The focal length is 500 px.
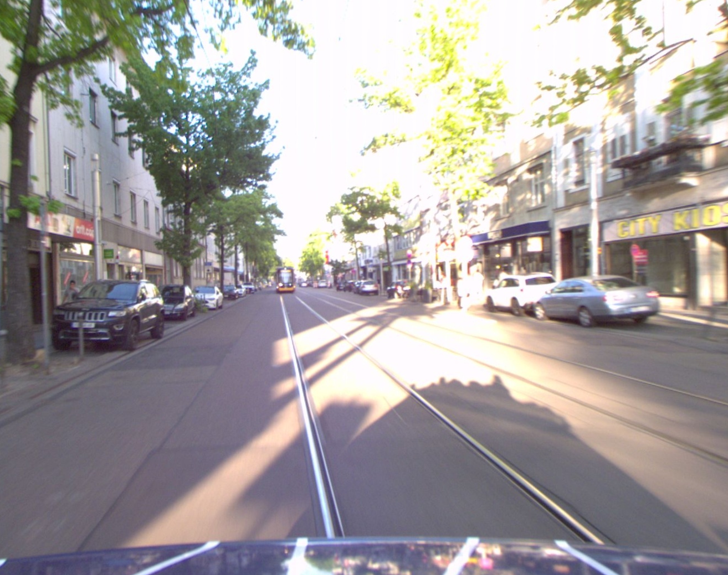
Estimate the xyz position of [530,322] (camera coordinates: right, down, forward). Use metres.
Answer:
(5.70, 1.23, 18.80)

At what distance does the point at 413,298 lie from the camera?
34.4 meters

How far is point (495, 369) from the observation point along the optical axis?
915 centimetres

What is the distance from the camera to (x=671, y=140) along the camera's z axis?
19699mm

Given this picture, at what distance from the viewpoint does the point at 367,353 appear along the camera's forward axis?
11.2 meters

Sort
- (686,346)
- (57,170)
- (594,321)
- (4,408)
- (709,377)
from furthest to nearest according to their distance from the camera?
(57,170) → (594,321) → (686,346) → (709,377) → (4,408)

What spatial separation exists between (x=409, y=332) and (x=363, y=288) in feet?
114

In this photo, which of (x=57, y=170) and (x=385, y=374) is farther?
(x=57, y=170)

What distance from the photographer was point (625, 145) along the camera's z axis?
2174cm

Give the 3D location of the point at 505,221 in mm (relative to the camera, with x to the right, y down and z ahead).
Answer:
(8322, -4059, 32205)

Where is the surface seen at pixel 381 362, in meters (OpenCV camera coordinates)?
(0.25, 1.49, 10.14)

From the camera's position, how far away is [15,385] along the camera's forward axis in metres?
7.99

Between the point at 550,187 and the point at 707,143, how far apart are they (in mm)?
9547

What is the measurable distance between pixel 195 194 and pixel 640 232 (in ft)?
63.7

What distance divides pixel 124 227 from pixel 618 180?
25040 millimetres

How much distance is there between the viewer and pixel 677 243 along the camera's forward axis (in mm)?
23356

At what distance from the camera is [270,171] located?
25.8 metres

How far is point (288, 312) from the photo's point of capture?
2573 centimetres

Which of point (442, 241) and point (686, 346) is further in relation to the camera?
point (442, 241)

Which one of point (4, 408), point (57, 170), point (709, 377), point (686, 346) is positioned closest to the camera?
point (4, 408)

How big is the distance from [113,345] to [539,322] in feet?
45.4

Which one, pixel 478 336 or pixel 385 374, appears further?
pixel 478 336

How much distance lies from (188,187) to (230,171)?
2.91m
